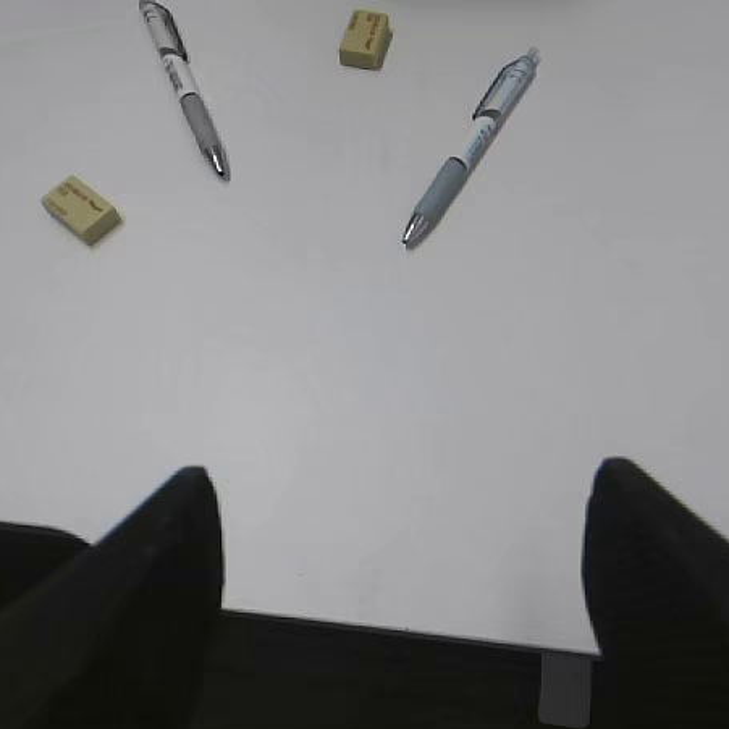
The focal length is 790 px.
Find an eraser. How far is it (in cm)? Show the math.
Pixel: (75, 202)
Edge pixels: (55, 188), (109, 232)
Apparent size = sqrt((109 - 55)^2 + (232 - 188)^2) = 70 px
Physical size ≈ 3.4 cm
Depth = focal length * physical size / apparent size = 790 * 3.4 / 70 = 38.4 cm
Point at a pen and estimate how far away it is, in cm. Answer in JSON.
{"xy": [516, 76], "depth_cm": 42.6}
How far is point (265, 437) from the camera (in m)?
0.34
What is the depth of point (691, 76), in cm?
43.3
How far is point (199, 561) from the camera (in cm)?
10.9
